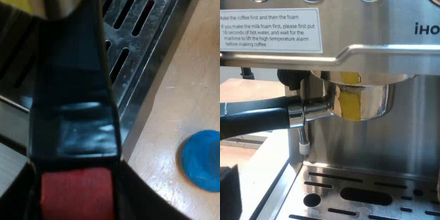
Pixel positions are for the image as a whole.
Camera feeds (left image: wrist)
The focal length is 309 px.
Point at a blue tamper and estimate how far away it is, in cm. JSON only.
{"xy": [203, 160], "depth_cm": 24.6}
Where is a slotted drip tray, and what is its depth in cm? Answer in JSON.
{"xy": [137, 20], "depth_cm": 25.0}
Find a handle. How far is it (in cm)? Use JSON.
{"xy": [72, 92], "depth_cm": 9.1}
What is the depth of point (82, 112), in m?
0.09
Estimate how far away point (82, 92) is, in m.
0.09
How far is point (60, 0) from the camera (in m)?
0.05
